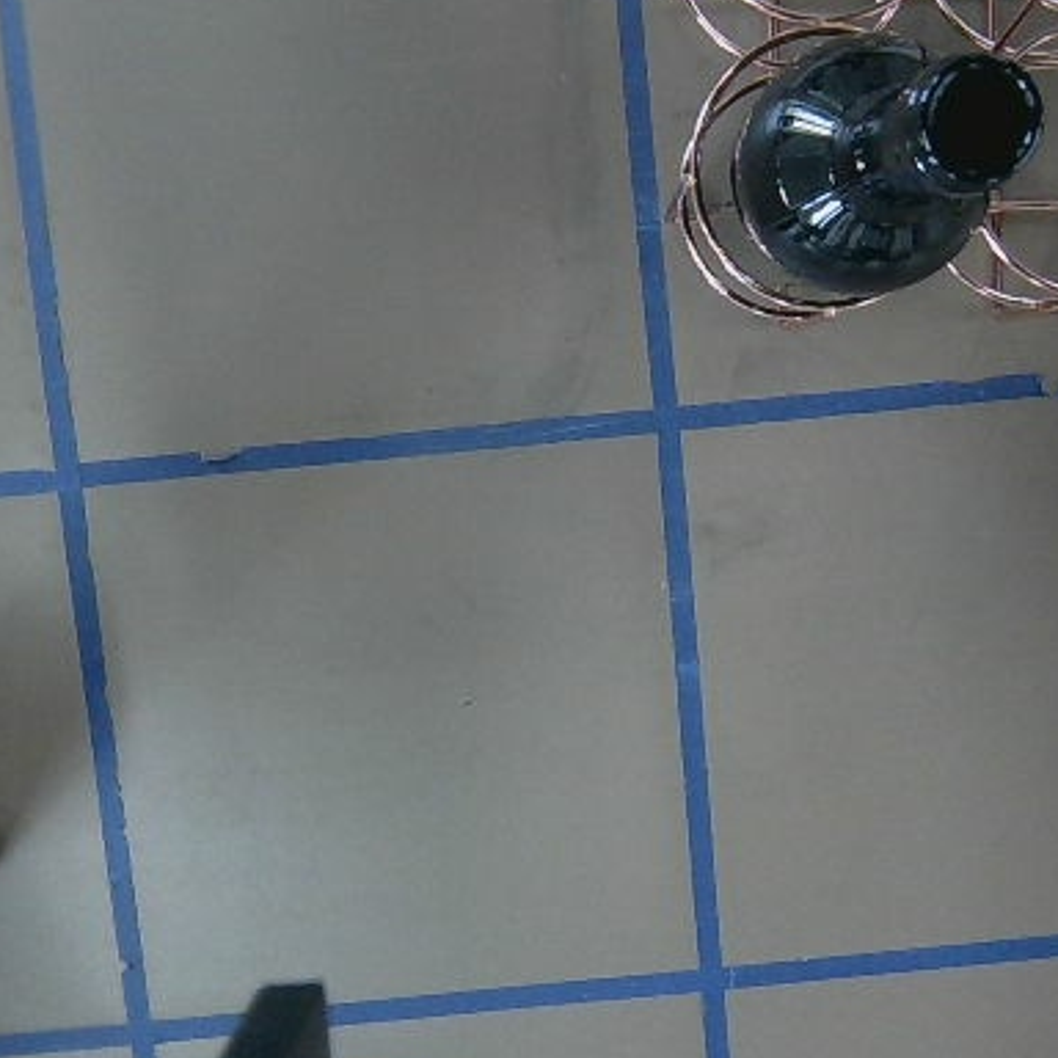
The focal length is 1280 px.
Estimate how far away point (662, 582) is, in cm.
52.7
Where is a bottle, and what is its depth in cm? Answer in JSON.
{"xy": [874, 147], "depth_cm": 30.6}
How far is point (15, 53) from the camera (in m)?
0.502
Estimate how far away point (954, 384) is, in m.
0.520
